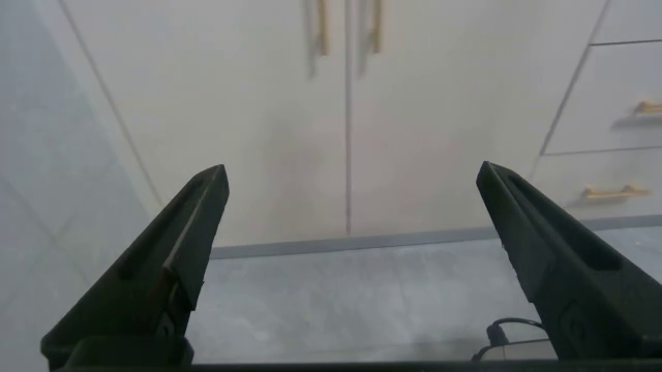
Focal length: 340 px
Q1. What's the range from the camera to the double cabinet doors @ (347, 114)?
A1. roughly 24.3 in

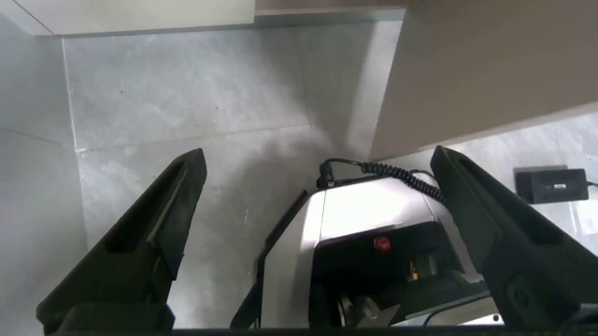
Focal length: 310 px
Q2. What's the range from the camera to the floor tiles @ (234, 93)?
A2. roughly 29.6 in

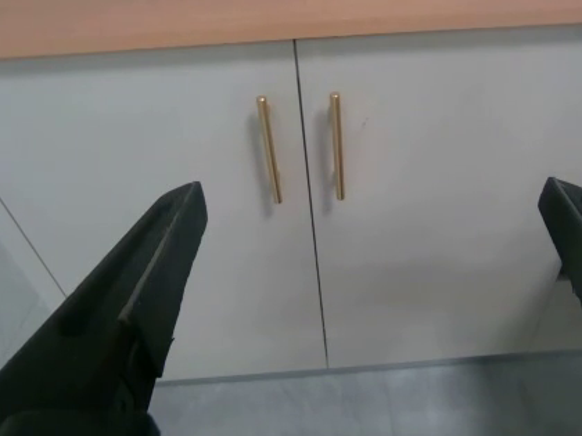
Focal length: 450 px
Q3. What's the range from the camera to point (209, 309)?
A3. roughly 30.3 in

